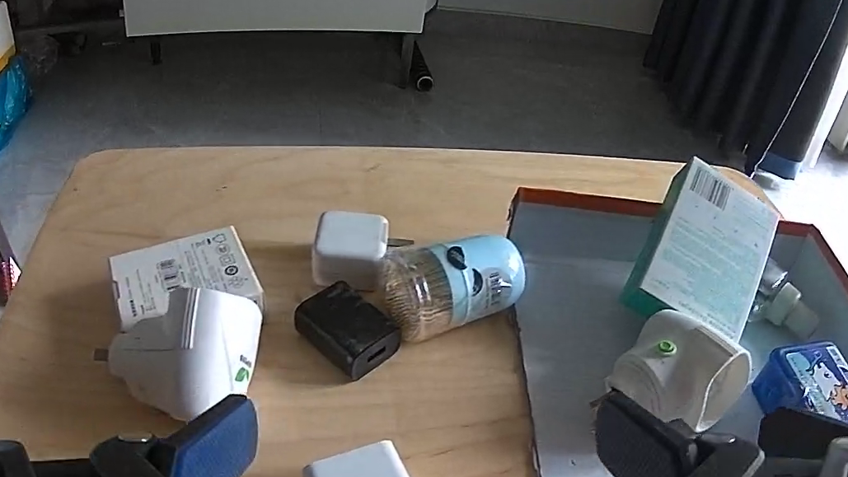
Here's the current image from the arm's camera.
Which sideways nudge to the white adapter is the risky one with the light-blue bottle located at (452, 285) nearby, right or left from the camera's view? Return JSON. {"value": "right"}
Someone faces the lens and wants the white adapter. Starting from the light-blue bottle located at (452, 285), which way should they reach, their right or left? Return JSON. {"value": "right"}
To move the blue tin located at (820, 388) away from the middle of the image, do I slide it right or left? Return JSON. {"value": "right"}
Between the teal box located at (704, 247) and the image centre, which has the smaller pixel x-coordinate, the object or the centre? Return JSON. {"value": "the centre"}
